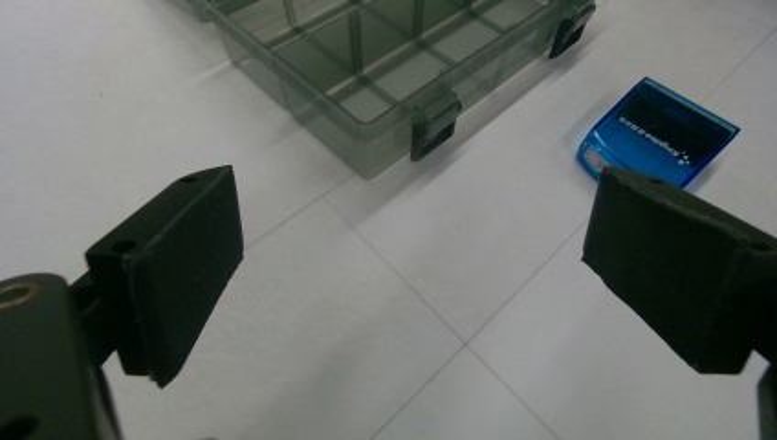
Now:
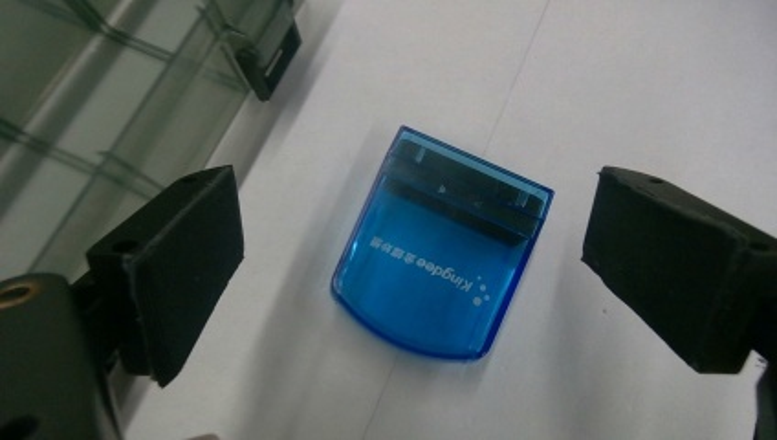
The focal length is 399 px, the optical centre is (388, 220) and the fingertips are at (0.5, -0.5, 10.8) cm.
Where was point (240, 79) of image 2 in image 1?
[549, 41]
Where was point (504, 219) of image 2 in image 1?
[703, 134]
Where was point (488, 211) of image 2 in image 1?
[693, 128]
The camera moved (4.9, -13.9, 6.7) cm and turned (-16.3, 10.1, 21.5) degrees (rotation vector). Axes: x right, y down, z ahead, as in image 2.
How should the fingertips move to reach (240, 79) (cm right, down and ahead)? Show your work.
In image 1: (549, 41)
Lens distortion: small
Corrected for the turn = (549, 41) rotated by (16.3, -10.1, -21.5) degrees = (387, -151)
Disparity in y = -151 − 79 = -230 px
Pixels from centre = -151 − 220 = -371 px
Depth = (focal length × move down − pixels from centre × move ahead) ÷ disparity = (399 × (-13.9) − (-371) × 6.7) ÷ (-230) = (-5546.1 − (-2485.7)) ÷ (-230) = -3060.4 ÷ (-230) = 13.3 cm
Right of the camera = (x − centre x) × depth ÷ focal length = (240 − 388) × 13.3 ÷ 399 = -4.9 cm
Down from the camera = (y − centre y) × depth ÷ focal length = (79 − 220) × 13.3 ÷ 399 = -4.7 cm
Offset = (right, down, depth) − fingertips = (-4.9, -4.7, 13.3) − (0.5, -0.5, 10.8) = (-5.4, -4.2, 2.5) cm
Between the fingers? no
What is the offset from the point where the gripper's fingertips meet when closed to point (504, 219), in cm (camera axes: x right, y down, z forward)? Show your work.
In image 1: (703, 134)
Lens distortion: small
Corrected for the turn = (703, 134) rotated by (16.3, -10.1, -21.5) degrees = (564, -82)
Disparity in y = -82 − 219 = -301 px
Pixels from centre = -82 − 220 = -302 px
Depth = (focal length × move down − pixels from centre × move ahead) ÷ disparity = (399 × (-13.9) − (-302) × 6.7) ÷ (-301) = (-5546.1 − (-2023.4)) ÷ (-301) = -3522.7 ÷ (-301) = 11.7 cm
Right of the camera = (x − centre x) × depth ÷ focal length = (504 − 388) × 11.7 ÷ 399 = 3.4 cm
Down from the camera = (y − centre y) × depth ÷ focal length = (219 − 220) × 11.7 ÷ 399 = 0.0 cm
Offset = (right, down, depth) − fingertips = (3.4, 0.0, 11.7) − (0.5, -0.5, 10.8) = (2.9, 0.5, 0.9) cm
Between the fingers? maybe
